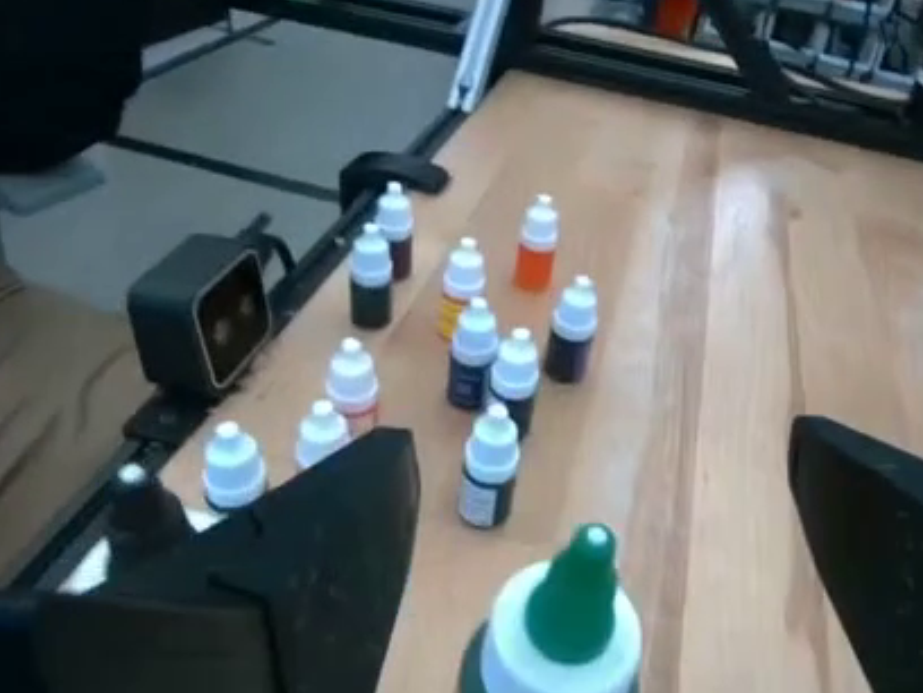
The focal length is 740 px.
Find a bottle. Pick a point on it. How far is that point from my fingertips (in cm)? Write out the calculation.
Where the fingertips would meet: pixel (608, 444), depth: about 10.9 cm
Bottle: pixel (550, 655), depth: about 12.1 cm
Ahead = object depth - fingertip depth = 12.1 - 10.9 = 1.2 cm
Right of the fingertips: about -0.8 cm
Down from the fingertips: about 3.7 cm
Total distance = sqrt(ahead^2 + right^2 + down^2) = sqrt(1.2^2 + (-0.8)^2 + 3.7^2) = 4.0 cm
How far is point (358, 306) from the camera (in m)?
0.324
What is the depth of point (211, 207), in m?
1.892
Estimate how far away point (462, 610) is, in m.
0.229
